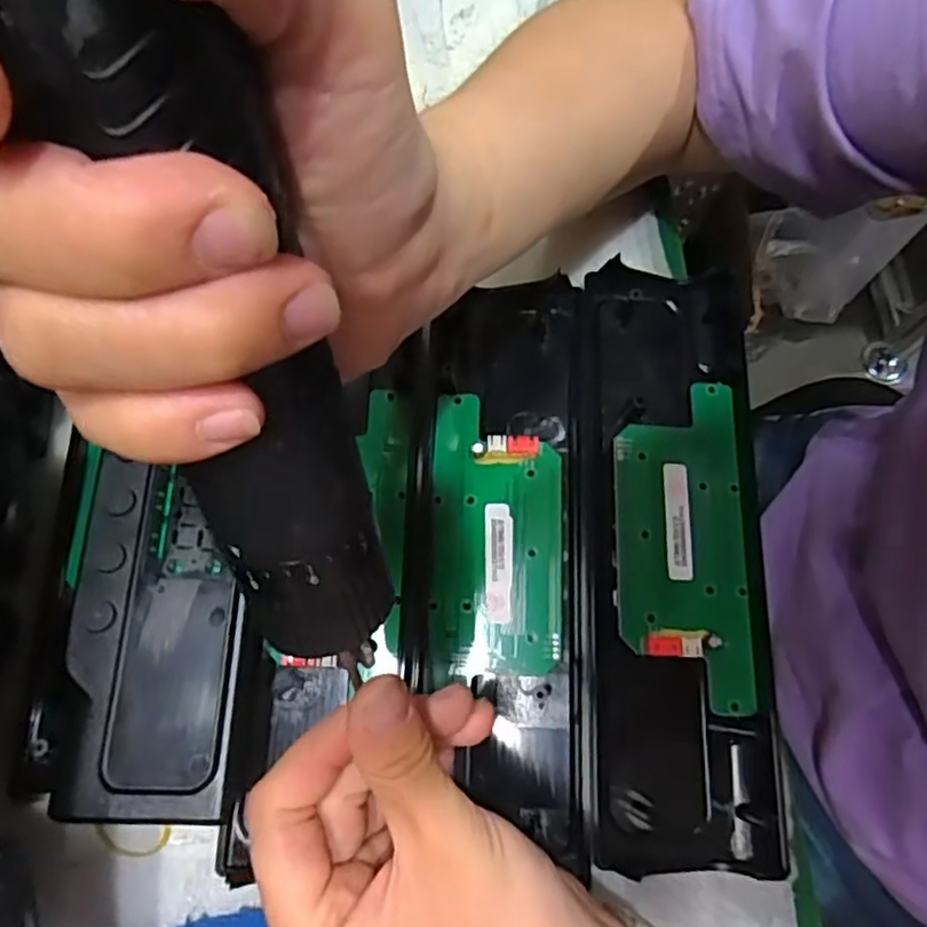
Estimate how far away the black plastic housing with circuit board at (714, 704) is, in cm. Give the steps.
Endpoints: (671, 280), (690, 870)
Actual size ≈ 24.4 cm
Apparent size = sqrt((690 - 671)^2 + (870 - 280)^2) = 590 px
Focal length ≈ 710 px
Distance from the camera = focal length * actual size / apparent size = 710 * 24.4 / 590 = 29.4 cm
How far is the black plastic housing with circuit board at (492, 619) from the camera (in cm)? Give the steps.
Endpoints: (553, 279), (564, 868)
Actual size ≈ 24.5 cm
Apparent size = sqrt((564 - 553)^2 + (868 - 279)^2) = 589 px
Distance from the camera = focal length * actual size / apparent size = 710 * 24.5 / 589 = 29.5 cm
